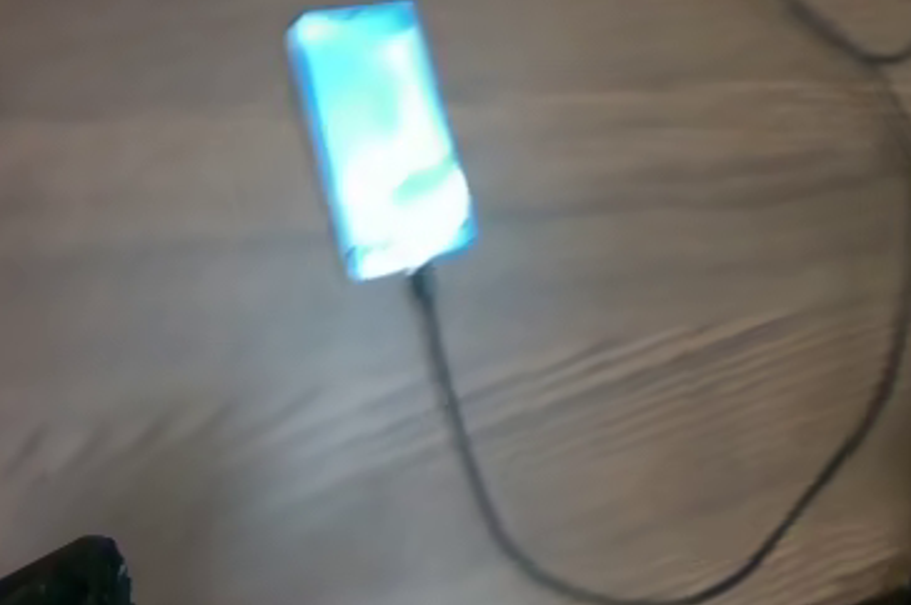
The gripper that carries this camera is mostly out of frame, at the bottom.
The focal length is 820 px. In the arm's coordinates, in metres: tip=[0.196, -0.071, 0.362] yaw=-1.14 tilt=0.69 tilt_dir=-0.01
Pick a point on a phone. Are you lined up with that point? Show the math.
Phone: pixel (396, 193)
Going straight down, the gripper lands at: (298, 461)
Gap right in the image: about 0.046 m
Gap up in the image: about 0.154 m
Image right, in the arm's axes = (cos(yaw), sin(yaw)) = (cos(-1.14), sin(-1.14)) = (0.418, -0.909)
Image up, in the arm's axes = (-sin(yaw), cos(yaw)) = (0.909, 0.418)
Move = gap right * image right + gap up * image up = 0.046 * (0.418, -0.909) + 0.154 * (0.909, 0.418) = (0.159, 0.023) m
New position = tip + move = (0.196, -0.071) + (0.159, 0.023) = (0.355, -0.048) m
Length of the move = sqrt(0.159^2 + 0.023^2) = 0.161 m
Lined up (within 0.02 m)? 0.161 >= 0.02, so no
